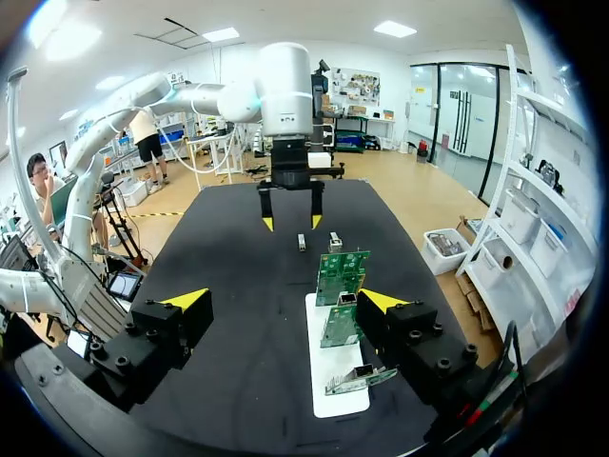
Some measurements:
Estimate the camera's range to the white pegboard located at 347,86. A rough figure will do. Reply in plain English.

The camera is 314 cm from the white pegboard located at 347,86.

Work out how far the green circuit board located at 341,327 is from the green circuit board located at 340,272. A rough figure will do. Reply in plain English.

Around 8 cm, point to point.

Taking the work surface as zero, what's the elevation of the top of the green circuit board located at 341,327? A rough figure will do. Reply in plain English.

It reaches 14 cm.

